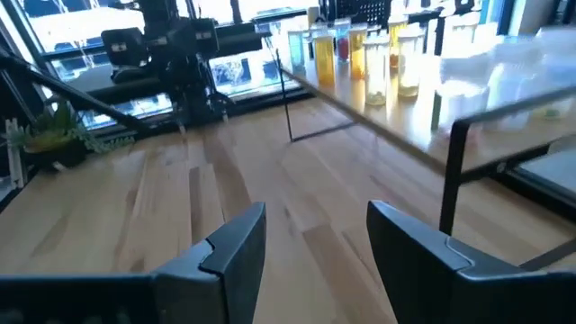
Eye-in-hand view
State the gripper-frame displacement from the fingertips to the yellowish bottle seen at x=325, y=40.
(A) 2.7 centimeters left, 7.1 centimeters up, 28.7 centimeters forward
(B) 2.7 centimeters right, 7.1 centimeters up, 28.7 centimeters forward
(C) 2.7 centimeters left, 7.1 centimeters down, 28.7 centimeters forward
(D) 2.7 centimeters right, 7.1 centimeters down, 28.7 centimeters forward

(B)

